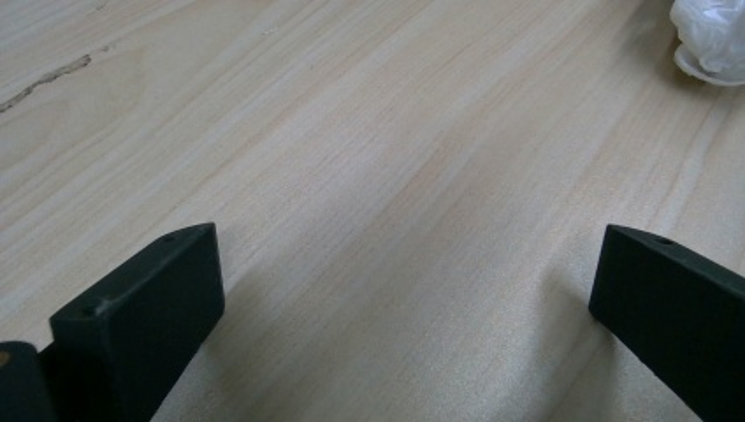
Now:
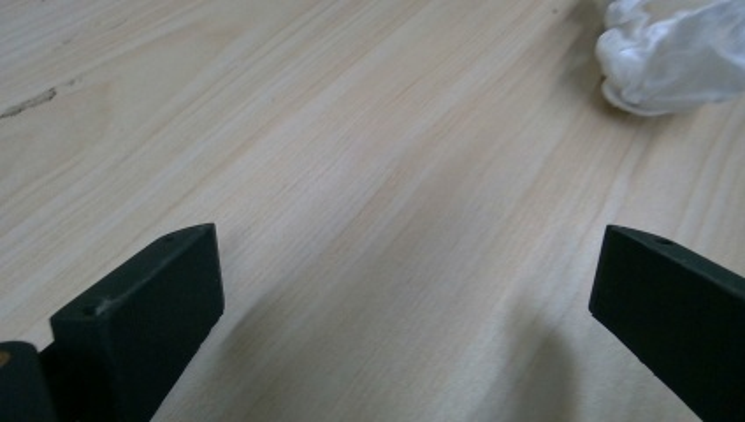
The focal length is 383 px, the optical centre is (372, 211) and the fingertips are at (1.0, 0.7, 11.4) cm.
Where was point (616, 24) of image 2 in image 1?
out of view
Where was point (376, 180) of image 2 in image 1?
[423, 153]
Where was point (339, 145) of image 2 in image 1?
[383, 115]
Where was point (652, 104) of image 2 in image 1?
[735, 73]
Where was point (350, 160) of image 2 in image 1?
[394, 132]
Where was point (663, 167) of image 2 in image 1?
[741, 144]
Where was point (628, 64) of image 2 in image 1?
[710, 26]
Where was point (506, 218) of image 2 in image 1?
[565, 197]
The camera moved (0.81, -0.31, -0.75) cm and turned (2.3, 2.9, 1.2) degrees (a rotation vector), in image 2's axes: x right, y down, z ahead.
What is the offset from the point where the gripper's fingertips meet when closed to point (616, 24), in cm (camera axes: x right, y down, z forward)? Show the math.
Match in image 1: out of view, so can't triangulate
Depth ≈ 13.5 cm
Right of the camera = (x − centre x) × depth / focal length = (616 − 372) × 13.5 / 383 = 8.6 cm
Down from the camera = (y − centre y) × depth / focal length = (24 − 211) × 13.5 / 383 = -6.6 cm
From the fingertips = (right, down, depth) − fingertips = (8.6, -6.6, 13.5) − (1.0, 0.7, 11.4) = (7.6, -7.3, 2.1) cm
Between the fingers? no
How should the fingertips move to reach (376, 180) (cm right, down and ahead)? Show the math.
Match in image 1: (423, 153)
Lens distortion: small
Without the rotation = (423, 153) rotated by (-2.3, -2.9, -1.2) degrees = (402, 168)
Parallax in x = 402 − 376 = 26 px
Pixels from centre = 402 − 372 = 30 px
Depth = (focal length × move right − pixels from centre × move ahead) / parallax = (383 × 0.81 − 30 × (-0.75)) / 26 = (310.23 − (-22.5)) / 26 = 332.73 / 26 = 12.8 cm
Right of the camera = (x − centre x) × depth / focal length = (376 − 372) × 12.8 / 383 = 0.1 cm
Down from the camera = (y − centre y) × depth / focal length = (180 − 211) × 12.8 / 383 = -1.0 cm
From the fingertips = (right, down, depth) − fingertips = (0.1, -1.0, 12.8) − (1.0, 0.7, 11.4) = (-0.9, -1.7, 1.4) cm
Between the fingers? no
